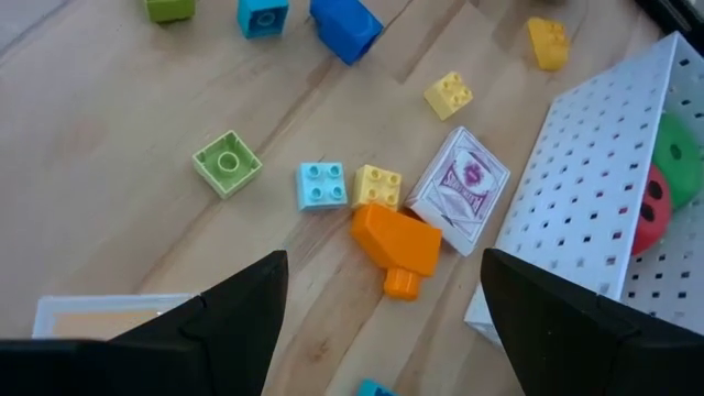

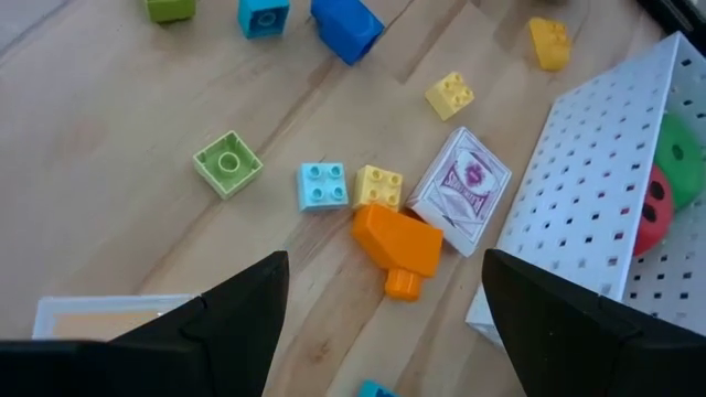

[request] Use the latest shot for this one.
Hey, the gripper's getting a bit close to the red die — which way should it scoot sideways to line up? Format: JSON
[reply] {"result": "right"}
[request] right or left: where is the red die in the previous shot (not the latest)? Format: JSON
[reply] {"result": "right"}
